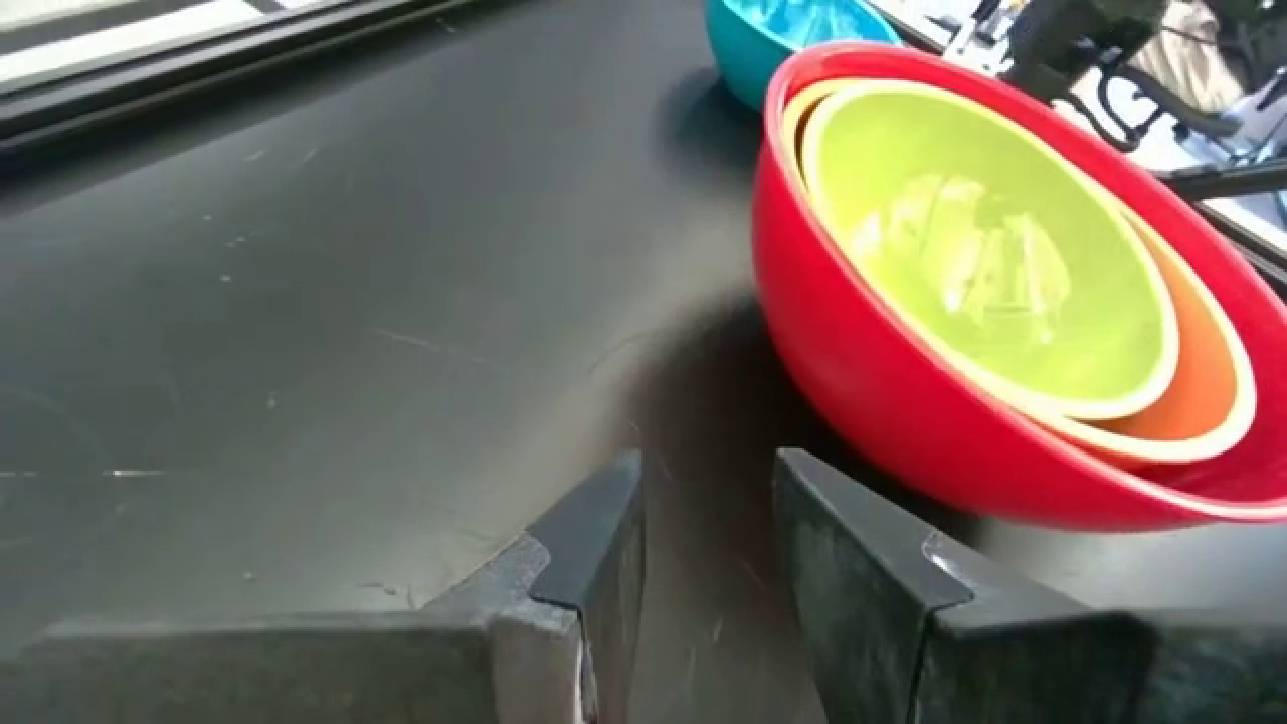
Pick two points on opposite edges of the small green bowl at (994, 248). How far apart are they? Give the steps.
True span ≈ 17.9 cm
Edges: (814, 109), (1166, 387)
Apparent span = √((1166 - 814)² + (387 - 109)²) = 449 px
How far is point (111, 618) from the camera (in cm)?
17.0
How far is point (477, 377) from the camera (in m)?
0.263
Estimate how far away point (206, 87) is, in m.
0.317
